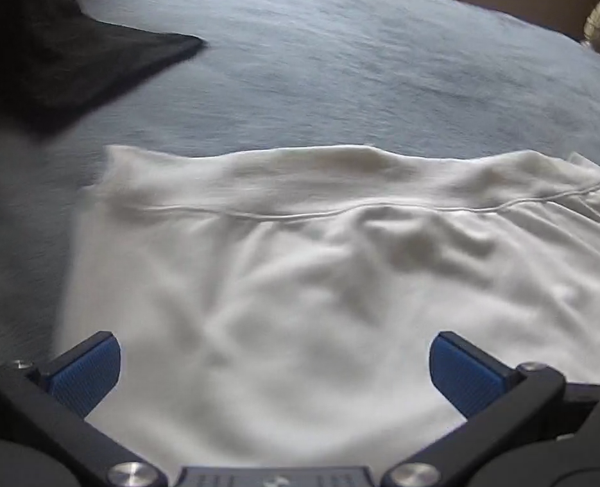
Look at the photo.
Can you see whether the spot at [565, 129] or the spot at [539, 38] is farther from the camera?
The spot at [539, 38].
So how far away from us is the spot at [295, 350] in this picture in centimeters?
Approximately 22.2 centimeters.
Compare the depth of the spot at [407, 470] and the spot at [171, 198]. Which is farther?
The spot at [171, 198].
